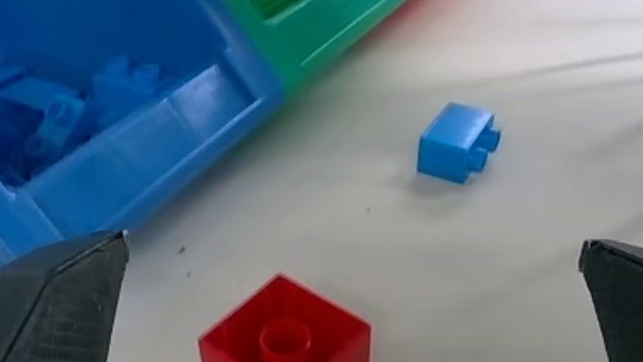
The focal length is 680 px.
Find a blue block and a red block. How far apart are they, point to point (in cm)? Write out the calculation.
Blue block: pixel (457, 144), depth ≈ 24.7 cm
Red block: pixel (287, 354), depth ≈ 17.5 cm
Offset across the image ≈ 8.7 cm
Depth offset = 24.7 - 17.5 = 7.2 cm
Total distance = √(offset across the image² + depth offset²) = √(8.7² + 7.2²) = 11.3 cm
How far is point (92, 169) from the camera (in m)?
0.20
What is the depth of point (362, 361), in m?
0.17
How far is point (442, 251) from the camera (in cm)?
22.3
